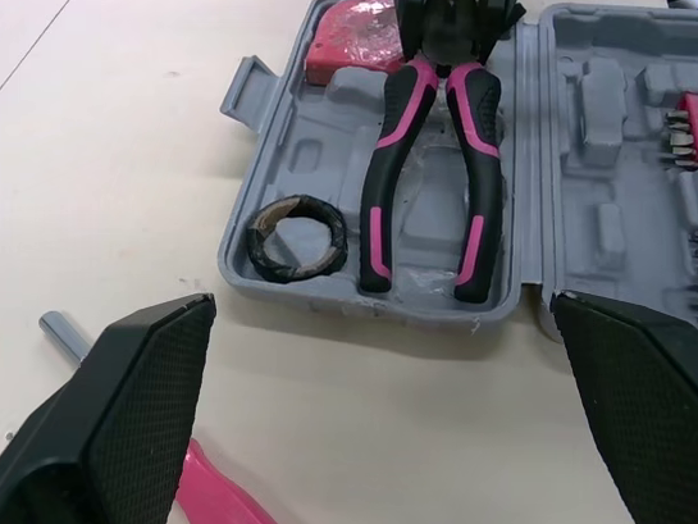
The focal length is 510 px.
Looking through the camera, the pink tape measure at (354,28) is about 11 inches away.
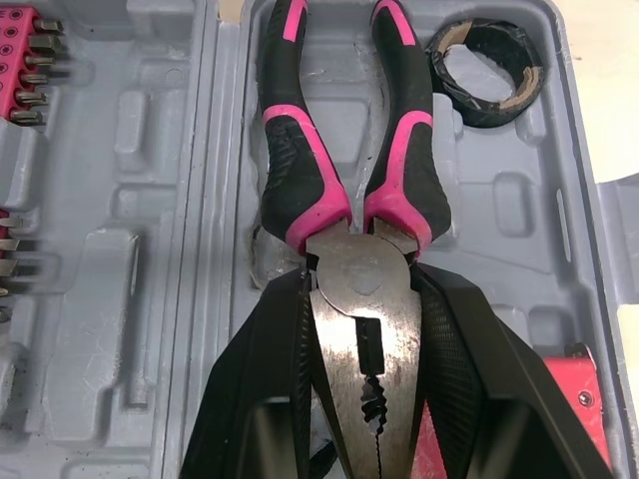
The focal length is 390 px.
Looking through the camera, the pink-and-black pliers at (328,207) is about 4 inches away.
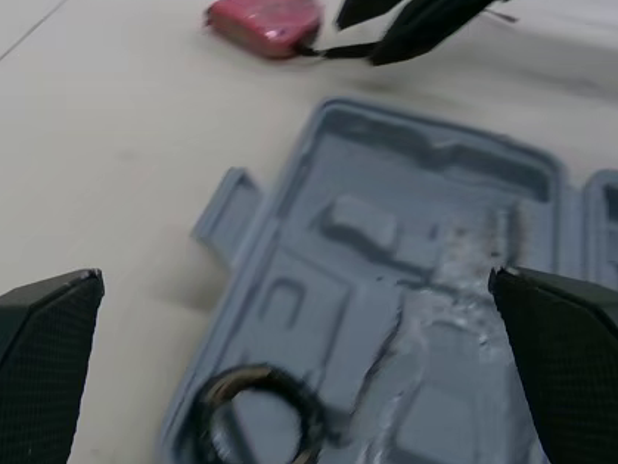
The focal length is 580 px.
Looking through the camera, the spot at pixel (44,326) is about 3 inches away.
